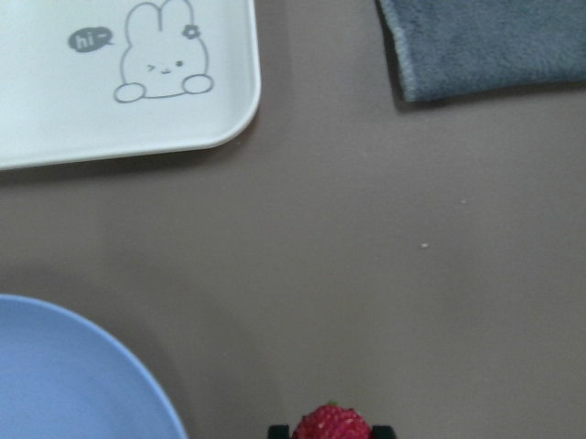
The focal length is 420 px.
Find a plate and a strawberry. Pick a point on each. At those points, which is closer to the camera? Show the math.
Plate: at (71, 384), depth: about 22.6 cm
Strawberry: at (332, 421), depth: about 14.7 cm
Depths: 14.7 < 22.6
Answer: strawberry
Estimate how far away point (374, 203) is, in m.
0.23
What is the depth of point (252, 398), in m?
0.22
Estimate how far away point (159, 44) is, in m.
0.25
